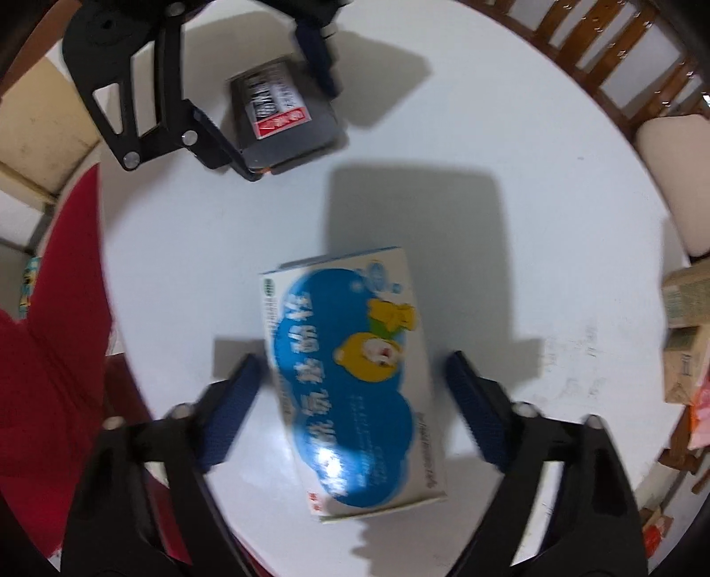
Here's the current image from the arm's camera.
how much farther the surface at 581,377 is than the surface at 325,397 = 21 millimetres
the surface at 161,334 observed depth = 128 millimetres
the surface at 253,446 camera distance = 117 millimetres
range the surface at 161,334 to the surface at 244,382 = 77 millimetres
the surface at 291,180 vs the surface at 244,382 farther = The surface at 291,180
